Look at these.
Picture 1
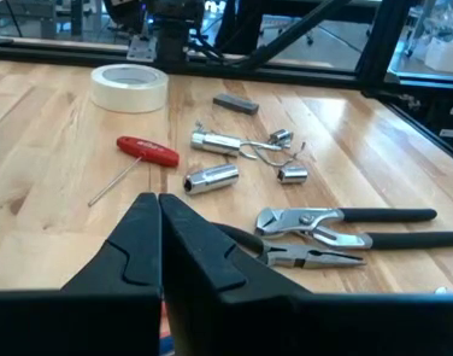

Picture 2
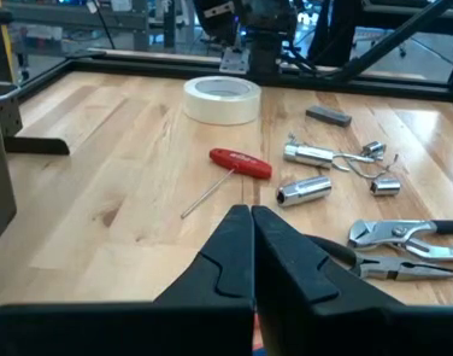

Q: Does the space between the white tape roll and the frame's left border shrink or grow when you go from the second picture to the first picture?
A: Shrink.
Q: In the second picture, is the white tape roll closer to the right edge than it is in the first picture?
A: Yes.
